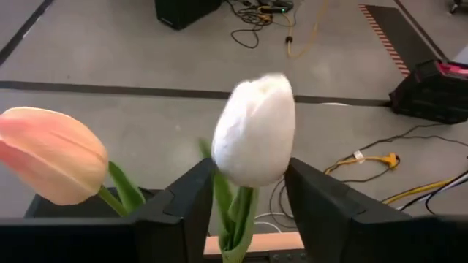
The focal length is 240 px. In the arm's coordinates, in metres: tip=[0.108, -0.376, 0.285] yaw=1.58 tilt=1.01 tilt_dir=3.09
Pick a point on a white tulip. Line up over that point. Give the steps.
White tulip: at (256, 135)
Going straight down, the gripper lands at: (255, 169)
Error right in the image: about -0.003 m
Error up in the image: about 0.002 m
Image right, in the arm's axes = (cos(yaw), sin(yaw)) = (cos(1.58), sin(1.58)) = (-0.009, 1.000)
Image up, in the arm's axes = (-sin(yaw), cos(yaw)) = (-1.000, -0.009)
Move = error right * image right + error up * image up = -0.003 * (-0.009, 1.000) + 0.002 * (-1.000, -0.009) = (-0.002, -0.003) m
Target = tip + move = (0.108, -0.376) + (-0.002, -0.003) = (0.106, -0.379) m
Distance to move = sqrt((-0.002)^2 + (-0.003)^2) = 0.004 m
Lined up to begin with (within 0.02 m)? 0.004 < 0.02, so yes
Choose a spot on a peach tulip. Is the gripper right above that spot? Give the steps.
Peach tulip: at (51, 153)
Going straight down, the gripper lands at: (255, 169)
Error right in the image: about -0.084 m
Error up in the image: about -0.002 m
Image right, in the arm's axes = (cos(yaw), sin(yaw)) = (cos(1.58), sin(1.58)) = (-0.009, 1.000)
Image up, in the arm's axes = (-sin(yaw), cos(yaw)) = (-1.000, -0.009)
Move = error right * image right + error up * image up = -0.084 * (-0.009, 1.000) + (-0.002) * (-1.000, -0.009) = (0.003, -0.084) m
Target = tip + move = (0.108, -0.376) + (0.003, -0.084) = (0.111, -0.460) m
Distance to move = sqrt(0.003^2 + (-0.084)^2) = 0.084 m
Lined up (within 0.02 m)? 0.084 >= 0.02, so no
